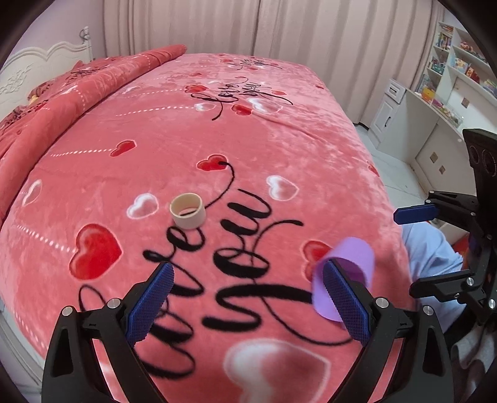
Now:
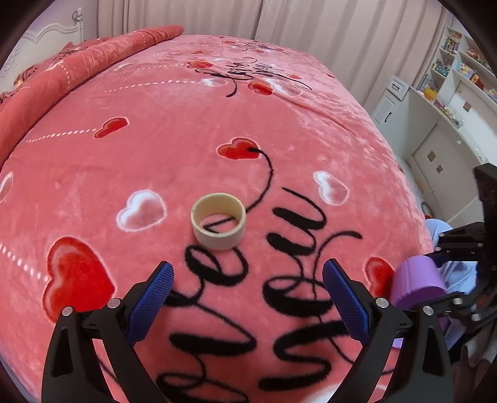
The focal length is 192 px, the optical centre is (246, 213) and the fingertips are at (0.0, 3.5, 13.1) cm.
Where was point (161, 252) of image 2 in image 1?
[152, 230]
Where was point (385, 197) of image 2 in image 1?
[337, 193]
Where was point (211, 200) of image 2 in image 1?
[183, 198]
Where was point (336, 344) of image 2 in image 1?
[267, 303]
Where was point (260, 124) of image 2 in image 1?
[233, 142]
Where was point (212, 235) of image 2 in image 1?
[180, 217]
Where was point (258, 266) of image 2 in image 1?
[212, 240]
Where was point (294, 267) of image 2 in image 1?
[238, 243]
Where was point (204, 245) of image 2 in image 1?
[178, 226]
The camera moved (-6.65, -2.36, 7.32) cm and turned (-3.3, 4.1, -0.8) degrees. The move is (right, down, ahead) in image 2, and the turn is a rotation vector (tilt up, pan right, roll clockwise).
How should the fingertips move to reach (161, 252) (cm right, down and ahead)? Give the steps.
Same point in image 1: (152, 230)
Lens distortion: small
Without the rotation = (152, 230) rotated by (3.3, -4.1, 0.8) degrees = (135, 218)
Shift in y = 218 - 252 = -34 px
Pixels from centre = 218 - 213 = 5 px
Depth = (focal length * move down - pixels from centre * move ahead) / shift = (192 * (-2.36) - 5 * 7.32) / (-34) = (-453.12 - 36.6) / (-34) = -489.72 / (-34) = 14.4 cm
Right of the camera ~ -7.0 cm
Down from the camera ~ 3.2 cm
From the fingertips = (right, down, depth) - fingertips = (-7.0, 3.2, 14.4) - (0.0, 3.5, 13.1) = (-7.0, -0.3, 1.3) cm
Between the fingers? no
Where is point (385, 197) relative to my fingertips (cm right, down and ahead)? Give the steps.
Same point in image 1: (337, 193)
Lens distortion: too large to triangulate
Depth by eye ~ 21.8 cm
Right of the camera ~ 19.6 cm
Down from the camera ~ -2.3 cm
From the fingertips = (right, down, depth) - fingertips = (19.6, -2.3, 21.8) - (0.0, 3.5, 13.1) = (19.6, -5.8, 8.7) cm
Between the fingers? no
